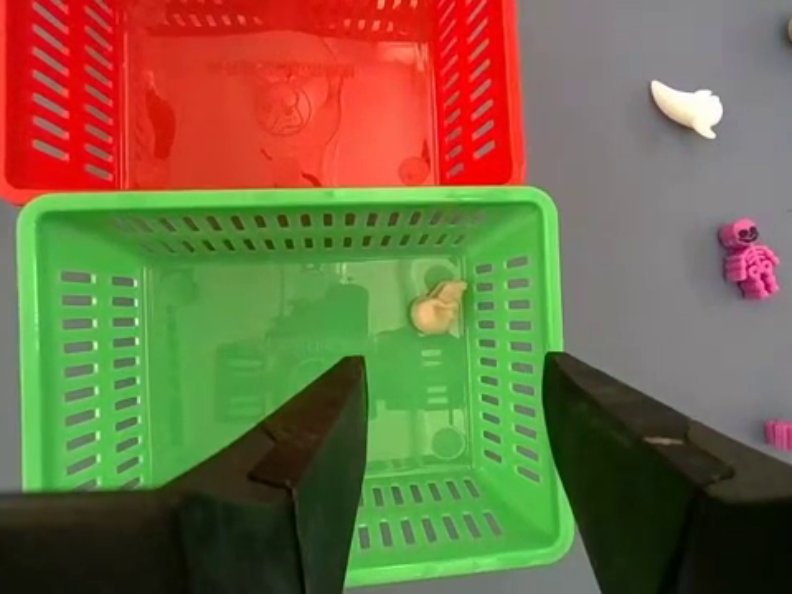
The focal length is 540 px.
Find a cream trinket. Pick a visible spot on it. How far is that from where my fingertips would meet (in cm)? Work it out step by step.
Where the fingertips would meet: pixel (453, 388), depth ≈ 10.9 cm
Cream trinket: pixel (438, 309), depth ≈ 20.1 cm
Forward = object depth - fingertip depth = 20.1 - 10.9 = 9.2 cm
Right of the fingertips ≈ 0.3 cm
Down from the fingertips ≈ -1.4 cm
Distance = sqrt(forward^2 + right^2 + down^2) = sqrt(9.2^2 + 0.3^2 + (-1.4)^2) = 9.3 cm
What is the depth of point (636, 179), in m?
0.233
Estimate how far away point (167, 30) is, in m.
0.208
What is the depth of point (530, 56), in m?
0.230
